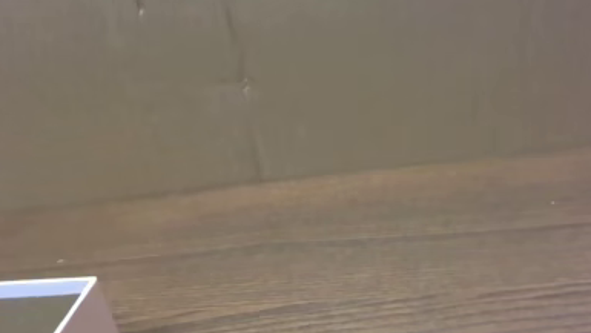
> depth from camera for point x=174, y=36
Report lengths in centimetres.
57.8 centimetres
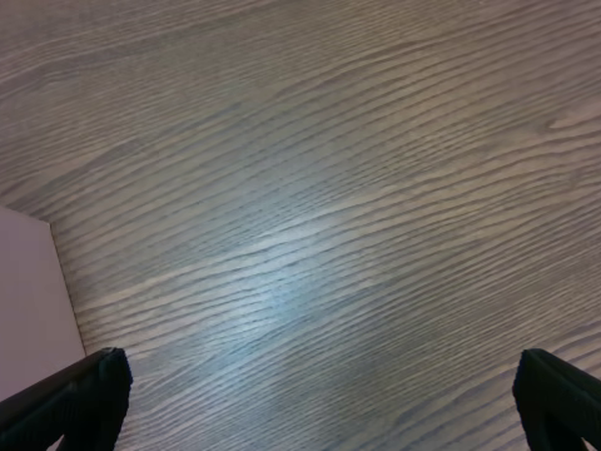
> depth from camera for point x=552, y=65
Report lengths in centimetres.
36.2 centimetres
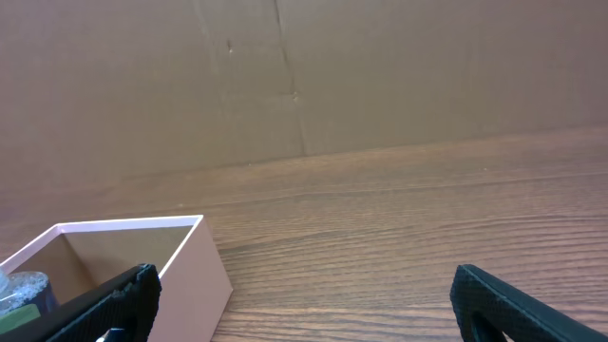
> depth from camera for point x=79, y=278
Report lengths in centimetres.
35.5 centimetres
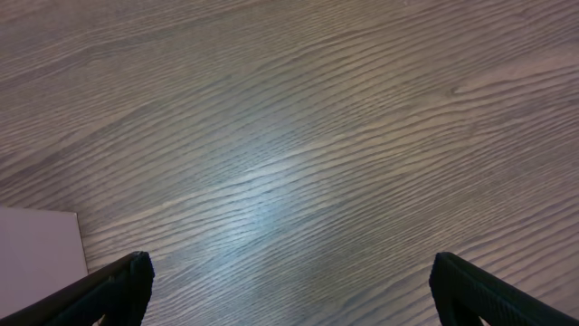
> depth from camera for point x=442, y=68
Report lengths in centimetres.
36.5 centimetres
